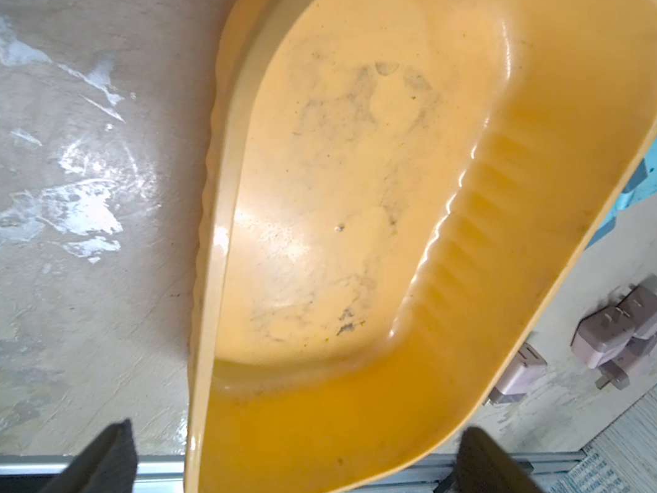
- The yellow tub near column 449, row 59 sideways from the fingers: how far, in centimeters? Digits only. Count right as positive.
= +6.2
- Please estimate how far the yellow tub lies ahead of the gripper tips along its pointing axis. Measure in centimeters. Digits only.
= 12.5
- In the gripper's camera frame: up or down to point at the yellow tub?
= up
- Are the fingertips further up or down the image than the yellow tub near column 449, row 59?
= down
